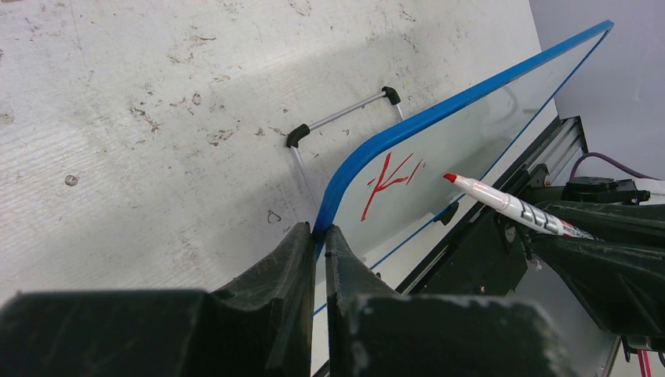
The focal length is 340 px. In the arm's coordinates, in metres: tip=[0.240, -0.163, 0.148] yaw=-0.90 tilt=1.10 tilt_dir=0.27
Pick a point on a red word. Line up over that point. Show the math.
Red word: at (384, 184)
Going straight down, the gripper lands at: (215, 225)
Gap right in the image: about 0.027 m
Gap up in the image: about 0.022 m
Image right, in the arm's axes = (cos(yaw), sin(yaw)) = (cos(-0.90), sin(-0.90)) = (0.622, -0.783)
Image up, in the arm's axes = (-sin(yaw), cos(yaw)) = (0.783, 0.622)
Move = gap right * image right + gap up * image up = 0.027 * (0.622, -0.783) + 0.022 * (0.783, 0.622) = (0.034, -0.007) m
Goal = tip + move = (0.240, -0.163) + (0.034, -0.007) = (0.274, -0.170) m
Distance to move = sqrt(0.034^2 + (-0.007)^2) = 0.035 m
Lined up already (within 0.02 m)? 0.035 >= 0.02, so no
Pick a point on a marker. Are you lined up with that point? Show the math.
Marker: at (509, 206)
Going straight down, the gripper lands at: (215, 225)
Gap right in the image: about 0.083 m
Gap up in the image: about 0.012 m
Image right, in the arm's axes = (cos(yaw), sin(yaw)) = (cos(-0.90), sin(-0.90)) = (0.622, -0.783)
Image up, in the arm's axes = (-sin(yaw), cos(yaw)) = (0.783, 0.622)
Move = gap right * image right + gap up * image up = 0.083 * (0.622, -0.783) + 0.012 * (0.783, 0.622) = (0.061, -0.058) m
Goal = tip + move = (0.240, -0.163) + (0.061, -0.058) = (0.301, -0.221) m
Distance to move = sqrt(0.061^2 + (-0.058)^2) = 0.084 m
Lined up (within 0.02 m)? 0.084 >= 0.02, so no
